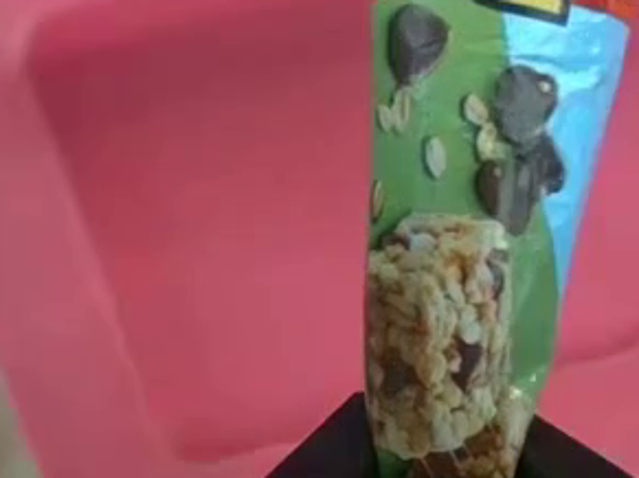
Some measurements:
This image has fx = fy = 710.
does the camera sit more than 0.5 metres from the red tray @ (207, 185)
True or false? false
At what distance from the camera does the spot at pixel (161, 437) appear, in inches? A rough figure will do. roughly 10 inches
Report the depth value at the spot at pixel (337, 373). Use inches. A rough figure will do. roughly 10 inches
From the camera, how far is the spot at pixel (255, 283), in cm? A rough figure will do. roughly 25 centimetres
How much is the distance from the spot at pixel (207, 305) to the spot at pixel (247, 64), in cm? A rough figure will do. roughly 8 centimetres
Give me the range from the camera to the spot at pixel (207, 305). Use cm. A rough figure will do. roughly 25 centimetres
